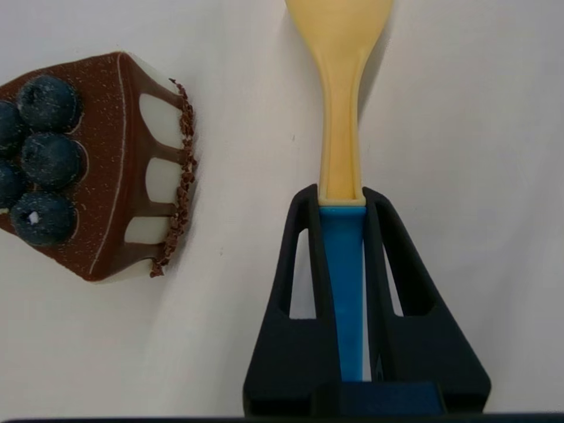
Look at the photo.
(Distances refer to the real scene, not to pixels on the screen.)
Compute the norm of the vector from the spot at <553, 72> to the spot at <249, 130>. A rough figure will do.
13 cm
Can you tell if the spot at <207, 281> is more than 30 cm away from the camera? (yes/no)
no
Which is closer: the spot at <154, 107>, the spot at <249, 130>?
the spot at <154, 107>
Between the spot at <207, 281> and the spot at <197, 130>, how far is it? A rough figure will do.
6 cm
What is the depth value of the spot at <503, 210>? A rough figure will do.
15 cm
How far from the camera would you say the spot at <197, 130> is? A rough figure will do.
16 cm
depth of the spot at <211, 245>
A rough figure will do.
16 cm
